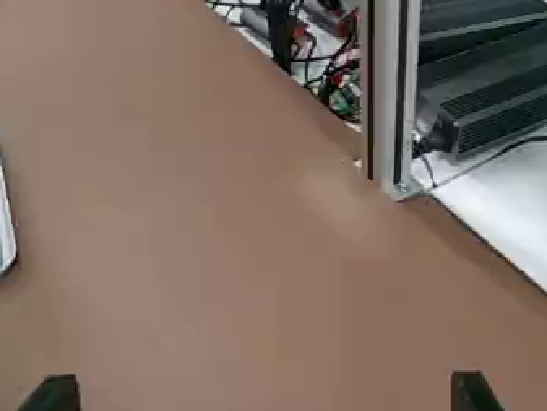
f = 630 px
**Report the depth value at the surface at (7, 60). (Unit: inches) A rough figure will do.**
36

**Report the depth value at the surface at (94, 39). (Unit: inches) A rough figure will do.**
37

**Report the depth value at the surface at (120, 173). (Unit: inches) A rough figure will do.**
28

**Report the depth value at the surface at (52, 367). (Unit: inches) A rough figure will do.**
21

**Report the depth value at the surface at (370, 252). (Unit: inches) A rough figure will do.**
24

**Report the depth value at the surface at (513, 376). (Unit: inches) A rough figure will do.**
20

